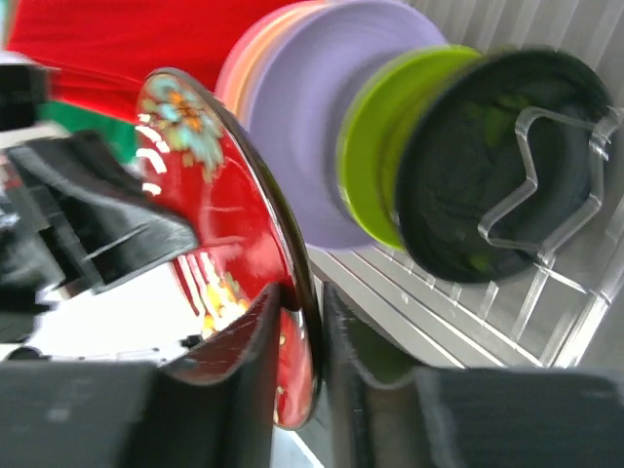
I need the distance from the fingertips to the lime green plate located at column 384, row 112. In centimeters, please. 16.3 centimeters.
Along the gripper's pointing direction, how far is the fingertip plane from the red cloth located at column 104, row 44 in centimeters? 32.3 centimeters.
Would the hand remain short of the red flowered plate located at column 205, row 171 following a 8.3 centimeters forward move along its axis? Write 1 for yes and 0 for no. 0
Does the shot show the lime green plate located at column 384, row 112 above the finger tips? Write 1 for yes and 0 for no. 1.
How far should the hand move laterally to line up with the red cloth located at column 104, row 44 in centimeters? 20.9 centimeters to the left.
